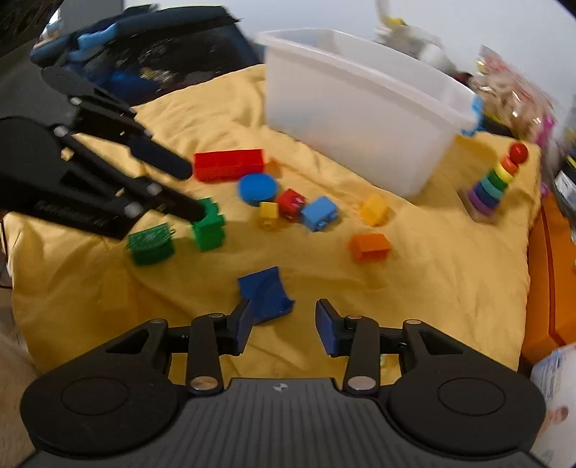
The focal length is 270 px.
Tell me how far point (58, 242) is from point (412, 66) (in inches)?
18.78

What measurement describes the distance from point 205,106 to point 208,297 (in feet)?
0.99

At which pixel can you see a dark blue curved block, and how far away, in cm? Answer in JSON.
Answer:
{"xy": [266, 293], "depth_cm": 18.2}

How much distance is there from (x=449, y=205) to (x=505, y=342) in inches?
7.54

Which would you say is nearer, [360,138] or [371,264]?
[371,264]

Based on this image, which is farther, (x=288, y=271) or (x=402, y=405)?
(x=288, y=271)

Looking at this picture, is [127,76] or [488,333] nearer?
[488,333]

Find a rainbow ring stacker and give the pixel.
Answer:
(495, 184)

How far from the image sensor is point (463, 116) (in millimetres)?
179

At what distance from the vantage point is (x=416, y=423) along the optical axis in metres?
0.04

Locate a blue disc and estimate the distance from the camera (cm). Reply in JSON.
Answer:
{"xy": [257, 187], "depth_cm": 25.3}

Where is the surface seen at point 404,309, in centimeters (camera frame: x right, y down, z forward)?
(9.6, 5.4, 20.2)

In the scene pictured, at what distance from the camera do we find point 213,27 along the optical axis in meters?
0.52

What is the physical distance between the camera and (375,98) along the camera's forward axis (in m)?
0.23

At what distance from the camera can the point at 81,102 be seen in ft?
0.35

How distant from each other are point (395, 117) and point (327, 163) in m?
0.10

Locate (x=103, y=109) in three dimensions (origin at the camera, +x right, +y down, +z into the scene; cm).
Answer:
(-11.5, -8.4, 12.3)

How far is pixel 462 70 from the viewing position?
48.9 cm

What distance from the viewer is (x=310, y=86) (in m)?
0.27

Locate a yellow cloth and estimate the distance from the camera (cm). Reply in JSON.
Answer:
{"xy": [432, 274], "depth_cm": 22.7}

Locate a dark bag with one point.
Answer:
(151, 47)

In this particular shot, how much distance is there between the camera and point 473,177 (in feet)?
1.15

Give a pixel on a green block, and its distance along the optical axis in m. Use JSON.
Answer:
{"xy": [209, 227], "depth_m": 0.189}
